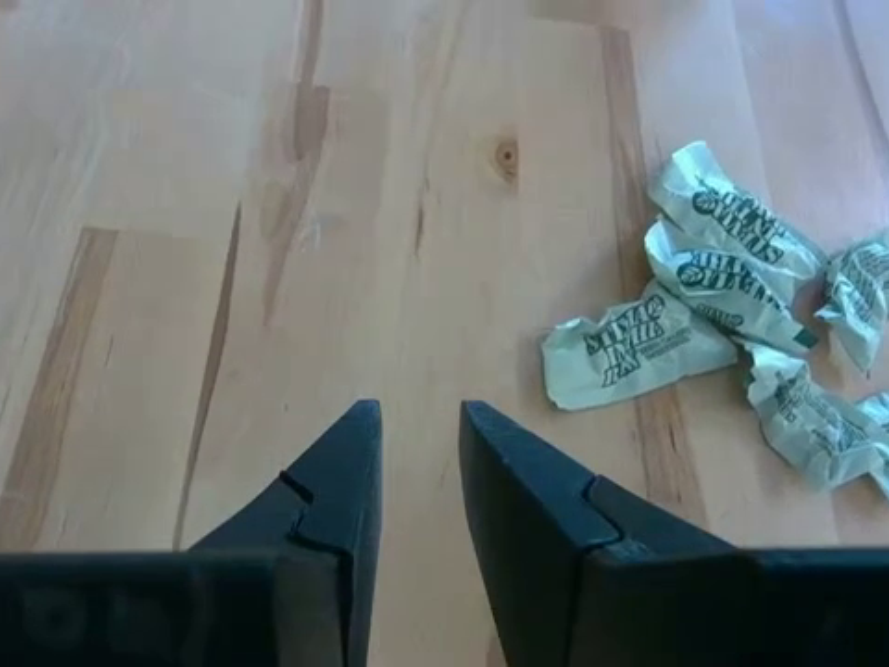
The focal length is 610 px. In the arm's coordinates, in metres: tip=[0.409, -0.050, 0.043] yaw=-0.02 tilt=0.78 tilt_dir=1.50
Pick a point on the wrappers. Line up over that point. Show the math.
Wrappers: at (751, 334)
Where the gripper would land: (405, 483)
Gap right in the image ~ 0.099 m
Gap up in the image ~ 0.042 m
Image right, in the arm's axes = (cos(yaw), sin(yaw)) = (cos(-0.02), sin(-0.02)) = (1.000, -0.020)
Image up, in the arm's axes = (-sin(yaw), cos(yaw)) = (0.020, 1.000)
Move = gap right * image right + gap up * image up = 0.099 * (1.000, -0.020) + 0.042 * (0.020, 1.000) = (0.100, 0.040) m
New position = tip + move = (0.409, -0.050) + (0.100, 0.040) = (0.509, -0.010) m
Distance to move = sqrt(0.100**2 + 0.040**2) = 0.108 m
Lined up already (within 0.02 m)? 0.108 >= 0.02, so no
